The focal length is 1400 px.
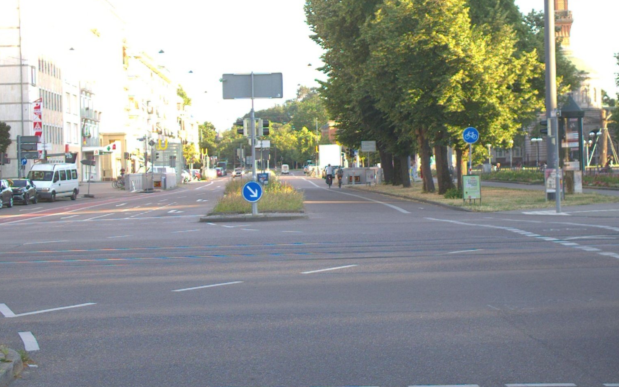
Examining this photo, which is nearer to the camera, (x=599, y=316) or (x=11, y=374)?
(x=11, y=374)

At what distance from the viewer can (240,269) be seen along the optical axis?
67.6 feet

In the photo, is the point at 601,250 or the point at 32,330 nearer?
the point at 32,330

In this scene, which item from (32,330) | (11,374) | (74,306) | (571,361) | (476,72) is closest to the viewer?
(11,374)

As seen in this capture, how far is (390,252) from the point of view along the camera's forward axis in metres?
23.9

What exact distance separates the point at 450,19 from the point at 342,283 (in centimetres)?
4129

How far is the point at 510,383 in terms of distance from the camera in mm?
10335

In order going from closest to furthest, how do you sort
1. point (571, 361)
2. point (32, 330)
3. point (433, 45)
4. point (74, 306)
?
1. point (571, 361)
2. point (32, 330)
3. point (74, 306)
4. point (433, 45)

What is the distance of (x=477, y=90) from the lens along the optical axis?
60467 millimetres

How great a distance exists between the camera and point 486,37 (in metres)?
60.5

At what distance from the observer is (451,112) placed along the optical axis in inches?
2401

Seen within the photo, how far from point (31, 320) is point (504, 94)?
148ft

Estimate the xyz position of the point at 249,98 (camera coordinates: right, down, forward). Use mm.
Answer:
(-1969, -3132, 46167)

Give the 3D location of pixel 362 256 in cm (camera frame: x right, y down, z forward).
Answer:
(86, 103, 2290)

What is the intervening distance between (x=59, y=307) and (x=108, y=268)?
237 inches

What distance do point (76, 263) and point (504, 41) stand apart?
40.3 metres

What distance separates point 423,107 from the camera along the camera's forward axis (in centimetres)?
6040

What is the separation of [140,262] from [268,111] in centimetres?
2388

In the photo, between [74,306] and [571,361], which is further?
[74,306]

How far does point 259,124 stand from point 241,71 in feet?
5.98

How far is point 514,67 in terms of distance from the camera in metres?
57.1

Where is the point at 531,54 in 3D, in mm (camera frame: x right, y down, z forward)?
(9894, -6154, 62646)

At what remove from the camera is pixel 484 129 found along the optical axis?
52154mm
